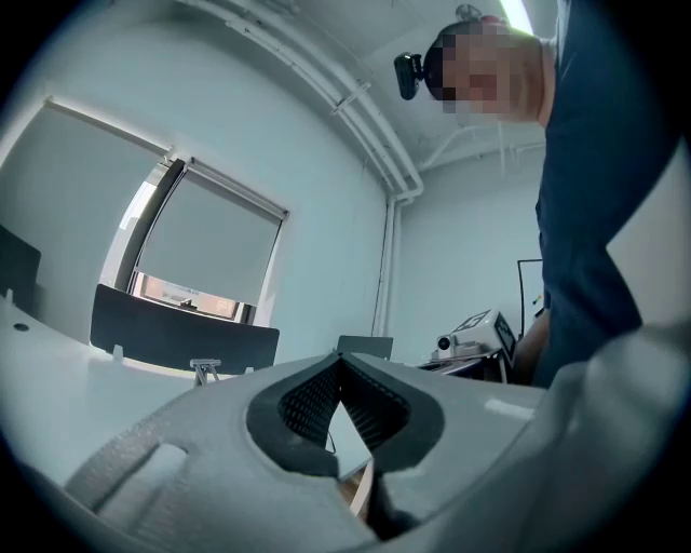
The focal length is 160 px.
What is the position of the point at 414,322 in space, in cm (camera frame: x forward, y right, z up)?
(162.6, 74.6, -51.4)

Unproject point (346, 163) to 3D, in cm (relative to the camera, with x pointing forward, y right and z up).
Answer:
(147.8, 2.0, 113.0)

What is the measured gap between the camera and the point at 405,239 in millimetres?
2024

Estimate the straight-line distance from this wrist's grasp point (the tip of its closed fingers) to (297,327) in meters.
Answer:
0.93

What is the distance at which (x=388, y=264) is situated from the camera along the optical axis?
178.7 centimetres

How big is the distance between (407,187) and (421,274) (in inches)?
45.74

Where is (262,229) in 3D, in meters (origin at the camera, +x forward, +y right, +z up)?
(1.018, -0.548, 0.304)

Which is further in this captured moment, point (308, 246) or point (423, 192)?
point (423, 192)

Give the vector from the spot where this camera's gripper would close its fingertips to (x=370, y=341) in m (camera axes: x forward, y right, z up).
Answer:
(1.188, 0.216, -0.513)

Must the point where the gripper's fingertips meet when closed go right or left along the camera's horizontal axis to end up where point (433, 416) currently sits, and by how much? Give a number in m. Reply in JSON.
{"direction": "right", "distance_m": 0.023}

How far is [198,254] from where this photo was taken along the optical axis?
714 millimetres

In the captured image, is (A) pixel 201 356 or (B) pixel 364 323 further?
(B) pixel 364 323

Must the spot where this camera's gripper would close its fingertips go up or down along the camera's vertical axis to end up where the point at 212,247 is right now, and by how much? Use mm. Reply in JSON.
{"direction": "up", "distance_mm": 204}

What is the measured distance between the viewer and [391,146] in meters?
1.63

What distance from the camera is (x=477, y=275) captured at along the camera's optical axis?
1392mm

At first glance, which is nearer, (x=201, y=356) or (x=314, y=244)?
(x=201, y=356)

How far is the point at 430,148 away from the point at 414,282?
7.078 feet

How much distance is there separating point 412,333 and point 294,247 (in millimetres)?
1434

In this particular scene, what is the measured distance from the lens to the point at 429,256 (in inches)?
69.62

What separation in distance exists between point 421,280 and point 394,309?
44.9 centimetres

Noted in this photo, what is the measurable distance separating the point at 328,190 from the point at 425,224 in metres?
1.34

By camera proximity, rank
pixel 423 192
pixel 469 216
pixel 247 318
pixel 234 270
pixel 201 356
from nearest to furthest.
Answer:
pixel 201 356 → pixel 234 270 → pixel 247 318 → pixel 469 216 → pixel 423 192

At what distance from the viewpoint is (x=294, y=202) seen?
1.05m

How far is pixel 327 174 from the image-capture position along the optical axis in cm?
127.7

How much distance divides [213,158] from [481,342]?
4.267 feet

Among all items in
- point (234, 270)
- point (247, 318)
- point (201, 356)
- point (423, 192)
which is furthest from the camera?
point (423, 192)

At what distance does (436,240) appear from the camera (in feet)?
5.81
